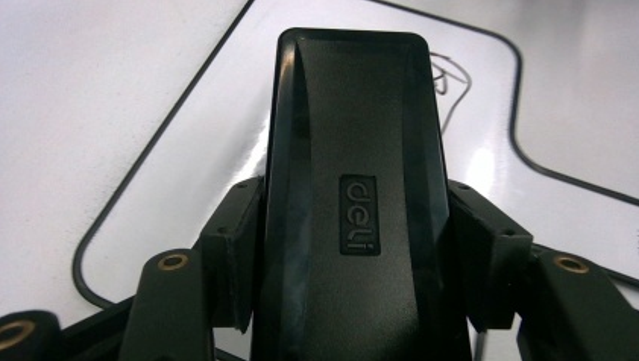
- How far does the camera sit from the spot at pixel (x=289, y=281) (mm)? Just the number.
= 73
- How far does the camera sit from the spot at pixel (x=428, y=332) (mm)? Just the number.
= 70
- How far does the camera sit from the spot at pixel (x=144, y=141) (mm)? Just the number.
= 160
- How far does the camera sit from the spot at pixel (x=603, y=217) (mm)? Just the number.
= 147
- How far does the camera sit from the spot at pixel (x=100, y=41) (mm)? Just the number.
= 186
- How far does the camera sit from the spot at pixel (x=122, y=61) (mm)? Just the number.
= 181
